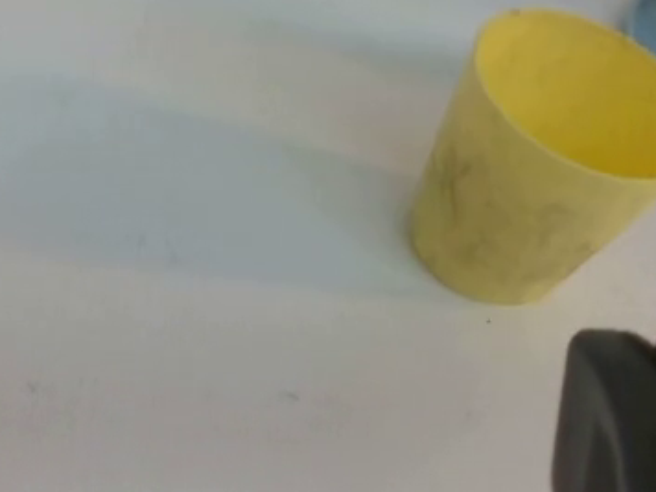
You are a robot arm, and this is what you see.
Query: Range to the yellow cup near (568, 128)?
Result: approximately 39.7 cm
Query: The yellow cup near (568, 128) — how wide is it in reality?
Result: approximately 6.7 cm
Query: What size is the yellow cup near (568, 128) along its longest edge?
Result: approximately 10.2 cm
